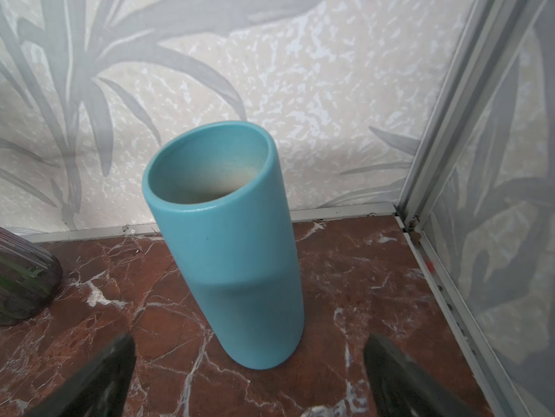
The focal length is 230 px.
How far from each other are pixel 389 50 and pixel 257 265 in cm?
26.3

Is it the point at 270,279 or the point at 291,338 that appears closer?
the point at 270,279

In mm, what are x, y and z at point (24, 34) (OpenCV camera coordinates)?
(-271, -175, 218)

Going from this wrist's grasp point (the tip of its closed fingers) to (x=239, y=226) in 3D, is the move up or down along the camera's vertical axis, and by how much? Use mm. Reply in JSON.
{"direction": "up", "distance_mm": 43}

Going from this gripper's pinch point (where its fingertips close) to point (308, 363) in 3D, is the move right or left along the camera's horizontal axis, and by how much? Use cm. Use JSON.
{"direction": "right", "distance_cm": 4.3}

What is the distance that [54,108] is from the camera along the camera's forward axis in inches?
10.61

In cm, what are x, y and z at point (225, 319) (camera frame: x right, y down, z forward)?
(-3.8, 7.4, 16.3)

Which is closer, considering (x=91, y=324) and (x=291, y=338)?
(x=291, y=338)

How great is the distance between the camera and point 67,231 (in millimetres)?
409

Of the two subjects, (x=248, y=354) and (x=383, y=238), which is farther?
(x=383, y=238)

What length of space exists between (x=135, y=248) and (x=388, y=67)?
41.4cm

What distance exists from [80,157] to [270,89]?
0.296m

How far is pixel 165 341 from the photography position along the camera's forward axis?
262 millimetres

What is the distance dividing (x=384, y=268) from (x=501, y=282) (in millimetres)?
107

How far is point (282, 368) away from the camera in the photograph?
24.4 cm

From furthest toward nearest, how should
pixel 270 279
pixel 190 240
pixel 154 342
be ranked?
1. pixel 154 342
2. pixel 270 279
3. pixel 190 240

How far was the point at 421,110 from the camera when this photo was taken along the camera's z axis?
12.24 inches

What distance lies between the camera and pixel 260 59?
0.259 meters

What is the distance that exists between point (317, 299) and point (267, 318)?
13.3 cm

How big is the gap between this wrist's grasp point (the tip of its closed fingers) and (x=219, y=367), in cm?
19.3

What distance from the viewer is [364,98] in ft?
0.976

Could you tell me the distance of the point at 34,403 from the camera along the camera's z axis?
0.728ft

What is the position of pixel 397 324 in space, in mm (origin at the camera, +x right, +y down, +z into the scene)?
(126, 116, 269)

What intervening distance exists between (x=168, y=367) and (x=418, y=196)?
38.7cm

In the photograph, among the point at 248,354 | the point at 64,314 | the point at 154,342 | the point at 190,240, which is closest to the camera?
the point at 190,240

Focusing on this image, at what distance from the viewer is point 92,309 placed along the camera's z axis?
291 mm

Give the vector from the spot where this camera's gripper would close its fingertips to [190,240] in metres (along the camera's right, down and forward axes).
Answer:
(-0.027, -0.037, 0.012)
